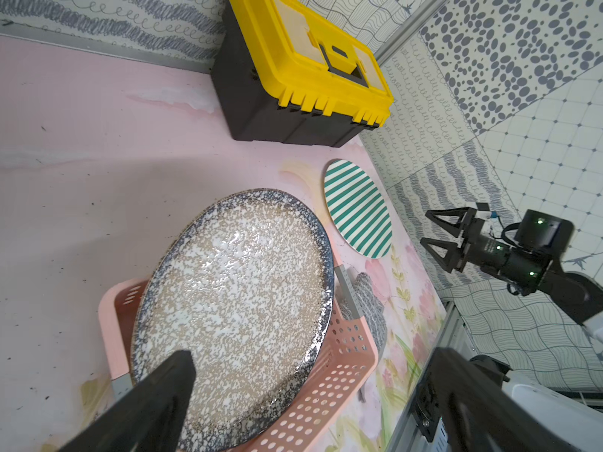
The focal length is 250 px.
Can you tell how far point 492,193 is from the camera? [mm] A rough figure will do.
650
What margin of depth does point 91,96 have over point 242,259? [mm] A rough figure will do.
53
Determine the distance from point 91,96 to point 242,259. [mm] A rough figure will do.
291
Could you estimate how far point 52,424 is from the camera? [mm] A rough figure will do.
229
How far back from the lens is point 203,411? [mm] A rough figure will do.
269
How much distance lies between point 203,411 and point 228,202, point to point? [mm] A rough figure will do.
202
